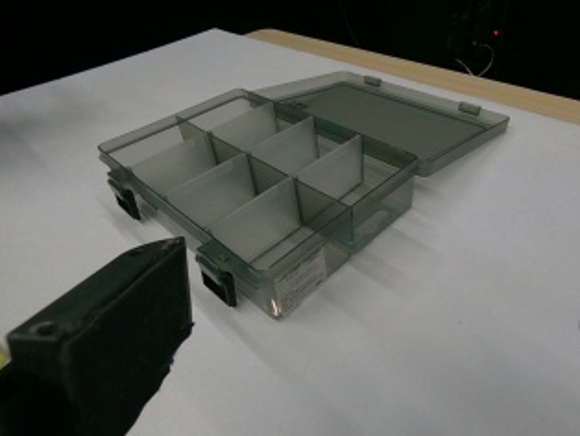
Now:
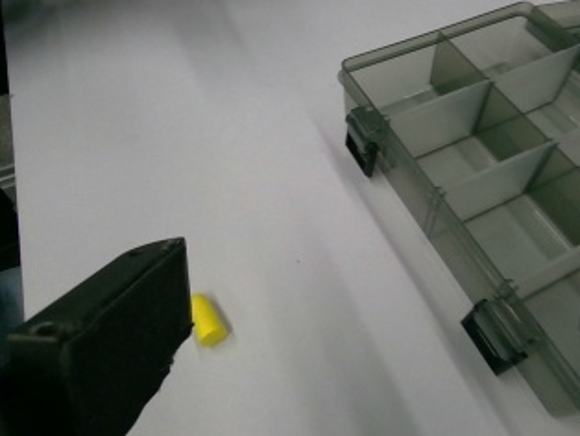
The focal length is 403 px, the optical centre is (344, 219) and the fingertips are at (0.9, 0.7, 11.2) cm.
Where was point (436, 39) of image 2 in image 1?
[176, 121]
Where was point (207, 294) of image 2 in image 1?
out of view
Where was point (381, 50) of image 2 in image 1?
[131, 134]
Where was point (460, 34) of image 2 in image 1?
[195, 115]
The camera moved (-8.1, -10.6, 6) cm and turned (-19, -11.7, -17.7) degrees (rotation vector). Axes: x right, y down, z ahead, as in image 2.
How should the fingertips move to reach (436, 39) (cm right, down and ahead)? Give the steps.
In image 1: (176, 121)
Lens distortion: small
Corrected for the turn = (176, 121) rotated by (19, 11.7, 17.7) degrees = (309, -69)
Shift in x = 309 - 436 = -127 px
Pixels from centre = 309 - 344 = -35 px
Depth = (focal length * move right - pixels from centre * move ahead) / shift = (403 * (-8.1) - (-35) * 6) / (-127) = (-3264.3 - (-210)) / (-127) = -3054.3 / (-127) = 24.0 cm
Right of the camera = (x - centre x) * depth / focal length = (436 - 344) * 24.0 / 403 = 5.5 cm
Down from the camera = (y - centre y) * depth / focal length = (39 - 219) * 24.0 / 403 = -10.7 cm
Offset = (right, down, depth) - fingertips = (5.5, -10.7, 24.0) - (0.9, 0.7, 11.2) = (4.6, -11.4, 12.8) cm
Between the fingers? no
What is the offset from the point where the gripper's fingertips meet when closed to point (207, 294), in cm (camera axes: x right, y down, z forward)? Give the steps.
In image 1: out of view, so can't triangulate
Depth by eye ≈ 19.8 cm
Right of the camera = (x - centre x) * depth / focal length = (207 - 344) * 19.8 / 403 = -6.7 cm
Down from the camera = (y - centre y) * depth / focal length = (294 - 219) * 19.8 / 403 = 3.7 cm
Offset = (right, down, depth) - fingertips = (-6.7, 3.7, 19.8) - (0.9, 0.7, 11.2) = (-7.6, 3.0, 8.6) cm
Between the fingers? no
